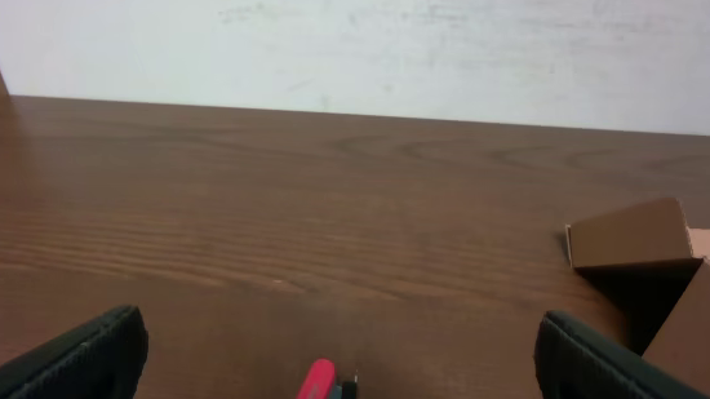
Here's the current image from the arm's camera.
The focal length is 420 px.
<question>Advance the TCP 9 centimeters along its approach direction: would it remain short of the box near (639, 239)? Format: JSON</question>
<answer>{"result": true}</answer>
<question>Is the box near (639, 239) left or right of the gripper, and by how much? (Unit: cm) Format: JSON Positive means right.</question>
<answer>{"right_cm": 20.4}</answer>
